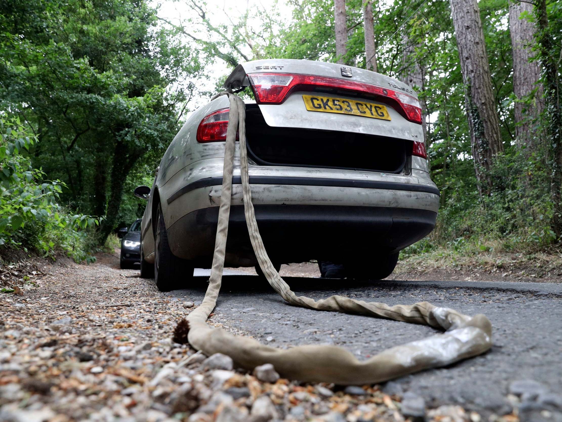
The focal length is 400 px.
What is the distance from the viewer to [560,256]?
473cm

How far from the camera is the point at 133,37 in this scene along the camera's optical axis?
53.5ft

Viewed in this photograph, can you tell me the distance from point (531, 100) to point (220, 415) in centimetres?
759

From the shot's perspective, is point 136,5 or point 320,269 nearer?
point 320,269

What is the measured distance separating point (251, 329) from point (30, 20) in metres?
10.3

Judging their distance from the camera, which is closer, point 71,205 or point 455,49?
point 455,49

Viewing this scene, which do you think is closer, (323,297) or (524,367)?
(524,367)

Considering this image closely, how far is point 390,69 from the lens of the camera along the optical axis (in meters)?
12.3

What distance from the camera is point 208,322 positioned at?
207cm

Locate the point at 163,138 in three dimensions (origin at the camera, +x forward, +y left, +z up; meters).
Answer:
(14.62, 4.29, 2.65)

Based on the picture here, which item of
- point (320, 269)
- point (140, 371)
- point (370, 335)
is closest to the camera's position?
point (140, 371)

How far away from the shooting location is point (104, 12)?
50.8 feet

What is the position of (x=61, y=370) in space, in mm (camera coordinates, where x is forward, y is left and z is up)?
(1102, 602, -438)

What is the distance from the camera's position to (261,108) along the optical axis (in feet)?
8.63

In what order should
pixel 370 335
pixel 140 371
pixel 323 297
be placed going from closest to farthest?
pixel 140 371, pixel 370 335, pixel 323 297

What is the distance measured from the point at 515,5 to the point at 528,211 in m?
6.14

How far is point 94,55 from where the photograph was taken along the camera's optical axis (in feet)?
49.6

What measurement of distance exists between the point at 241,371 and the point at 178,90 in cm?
1868

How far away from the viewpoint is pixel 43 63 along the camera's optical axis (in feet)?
39.0

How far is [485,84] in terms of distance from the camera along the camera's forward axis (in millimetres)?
7645

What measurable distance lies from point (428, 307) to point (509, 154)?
22.1ft

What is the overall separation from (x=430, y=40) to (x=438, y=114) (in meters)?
5.79

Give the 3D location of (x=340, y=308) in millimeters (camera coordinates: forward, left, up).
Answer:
(2195, -326, -534)
